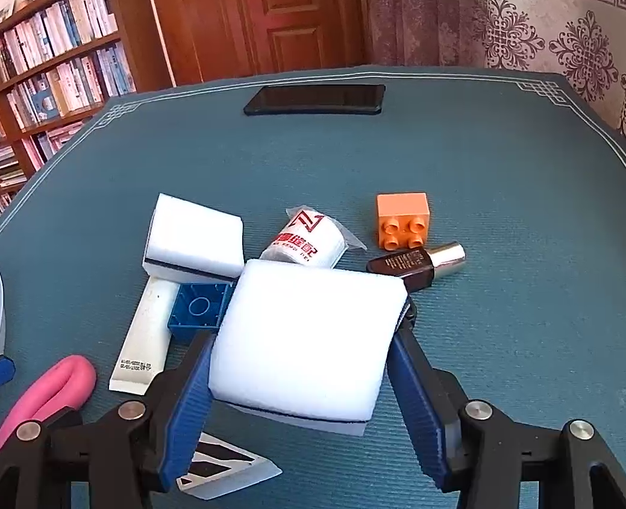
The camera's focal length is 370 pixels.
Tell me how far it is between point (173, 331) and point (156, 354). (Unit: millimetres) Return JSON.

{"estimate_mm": 17}

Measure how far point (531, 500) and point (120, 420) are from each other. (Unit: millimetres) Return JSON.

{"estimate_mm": 171}

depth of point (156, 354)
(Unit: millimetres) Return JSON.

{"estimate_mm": 189}

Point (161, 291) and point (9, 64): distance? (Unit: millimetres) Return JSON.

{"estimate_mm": 1664}

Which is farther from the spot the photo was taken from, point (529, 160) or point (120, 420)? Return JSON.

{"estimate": "point (529, 160)"}

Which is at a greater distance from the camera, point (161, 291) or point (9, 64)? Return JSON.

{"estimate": "point (9, 64)"}

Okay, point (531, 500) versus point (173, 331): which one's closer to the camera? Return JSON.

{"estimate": "point (531, 500)"}

